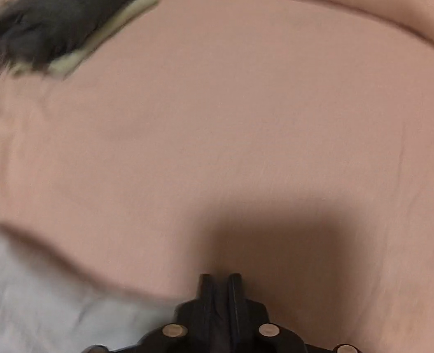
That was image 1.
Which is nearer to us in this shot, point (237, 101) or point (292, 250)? Point (292, 250) is closest.
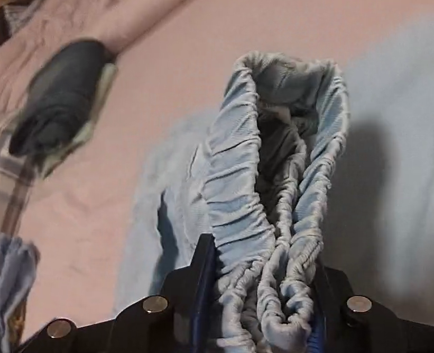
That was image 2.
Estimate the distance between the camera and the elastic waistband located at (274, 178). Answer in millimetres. Around 125 millimetres.
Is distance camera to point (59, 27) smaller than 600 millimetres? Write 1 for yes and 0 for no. 0
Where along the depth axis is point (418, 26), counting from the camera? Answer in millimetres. It's about 182 millimetres away.
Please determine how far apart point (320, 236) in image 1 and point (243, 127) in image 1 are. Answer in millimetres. 85 millimetres or so.
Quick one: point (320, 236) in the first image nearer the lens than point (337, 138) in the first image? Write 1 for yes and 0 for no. 1
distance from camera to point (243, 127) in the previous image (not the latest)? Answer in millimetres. Its depth is about 166 millimetres.
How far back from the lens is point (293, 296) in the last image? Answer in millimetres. Point (293, 296) in the last image sits about 87 millimetres away.
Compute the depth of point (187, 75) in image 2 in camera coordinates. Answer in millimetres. About 394 millimetres from the camera.
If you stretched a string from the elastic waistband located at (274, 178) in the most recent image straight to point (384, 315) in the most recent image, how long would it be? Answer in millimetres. roughly 69 millimetres
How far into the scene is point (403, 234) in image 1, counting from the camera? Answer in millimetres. Maybe 122 millimetres.
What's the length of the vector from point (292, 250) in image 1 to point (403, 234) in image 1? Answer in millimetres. I'd say 74 millimetres.
